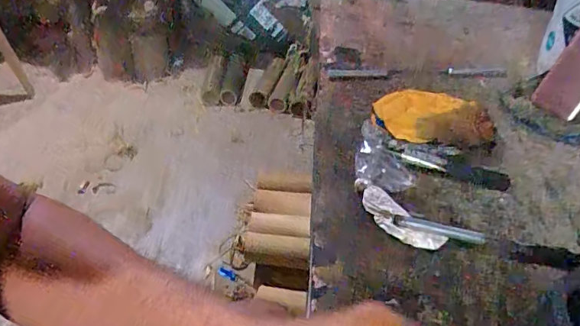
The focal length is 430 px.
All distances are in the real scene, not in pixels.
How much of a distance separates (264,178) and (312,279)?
0.82 metres

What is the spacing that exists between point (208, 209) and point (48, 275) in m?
1.09

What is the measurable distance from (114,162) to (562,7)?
50.68 inches

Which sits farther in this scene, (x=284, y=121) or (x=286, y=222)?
(x=284, y=121)

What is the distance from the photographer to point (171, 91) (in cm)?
166.1

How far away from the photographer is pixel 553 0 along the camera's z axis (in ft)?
2.19

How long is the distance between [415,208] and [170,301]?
0.32 metres

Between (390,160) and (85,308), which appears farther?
(390,160)

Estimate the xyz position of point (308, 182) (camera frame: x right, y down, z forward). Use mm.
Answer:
(44, 46, 1079)

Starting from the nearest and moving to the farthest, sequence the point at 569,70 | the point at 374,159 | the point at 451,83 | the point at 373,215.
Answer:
the point at 373,215 < the point at 374,159 < the point at 569,70 < the point at 451,83

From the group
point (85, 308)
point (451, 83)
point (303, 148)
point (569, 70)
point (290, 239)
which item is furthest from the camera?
point (303, 148)

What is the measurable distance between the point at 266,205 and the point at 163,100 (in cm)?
75.8

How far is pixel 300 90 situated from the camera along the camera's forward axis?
131.1 centimetres

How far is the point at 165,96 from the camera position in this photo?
1.66 m

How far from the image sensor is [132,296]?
293mm

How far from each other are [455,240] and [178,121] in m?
1.33

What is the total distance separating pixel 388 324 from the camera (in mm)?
258

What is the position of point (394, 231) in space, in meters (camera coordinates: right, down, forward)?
(0.110, 0.072, 0.468)

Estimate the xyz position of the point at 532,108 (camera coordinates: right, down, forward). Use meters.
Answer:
(0.358, -0.081, 0.665)

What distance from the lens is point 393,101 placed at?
661mm

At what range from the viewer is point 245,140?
1501 mm

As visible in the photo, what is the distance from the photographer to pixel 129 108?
166.5 centimetres

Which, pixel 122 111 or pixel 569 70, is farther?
pixel 122 111
